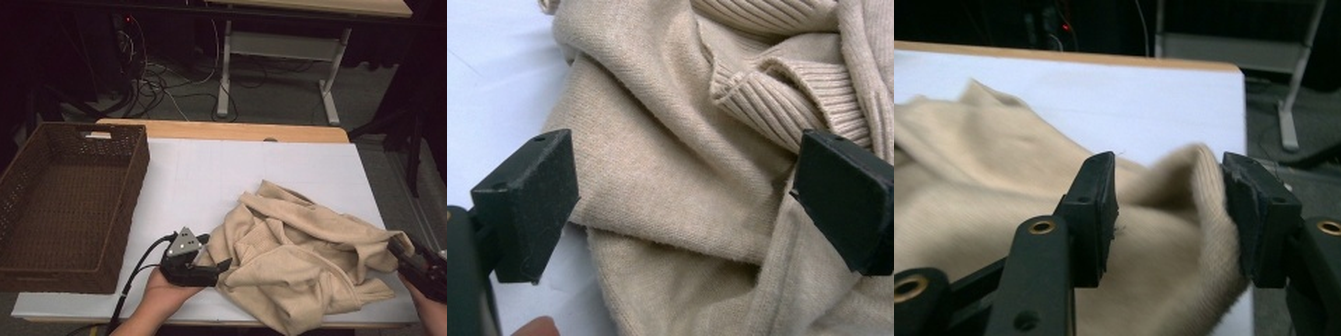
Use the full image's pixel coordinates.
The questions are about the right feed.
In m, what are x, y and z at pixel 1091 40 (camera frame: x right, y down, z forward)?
(-0.157, -0.799, 1.913)

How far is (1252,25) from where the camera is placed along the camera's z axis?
1.499 m

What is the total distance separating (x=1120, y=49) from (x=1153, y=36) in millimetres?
190

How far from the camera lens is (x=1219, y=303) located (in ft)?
0.281

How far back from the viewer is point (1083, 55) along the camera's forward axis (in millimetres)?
557

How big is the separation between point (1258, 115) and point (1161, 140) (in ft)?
5.036

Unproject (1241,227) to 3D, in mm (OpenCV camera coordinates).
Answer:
(36, 17, 85)

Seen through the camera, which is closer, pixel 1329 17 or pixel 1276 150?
pixel 1276 150

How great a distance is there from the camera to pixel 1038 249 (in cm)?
6.3

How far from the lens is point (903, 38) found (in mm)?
1421

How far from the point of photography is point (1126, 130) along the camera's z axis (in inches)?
12.91

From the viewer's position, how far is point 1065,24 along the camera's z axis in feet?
6.668

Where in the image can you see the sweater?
[1177,203]

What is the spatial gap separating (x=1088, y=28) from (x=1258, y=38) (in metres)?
0.994

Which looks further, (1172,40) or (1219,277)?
(1172,40)

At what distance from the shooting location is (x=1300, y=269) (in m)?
0.065

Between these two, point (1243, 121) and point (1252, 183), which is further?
point (1243, 121)

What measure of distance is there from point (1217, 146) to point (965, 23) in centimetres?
164.7
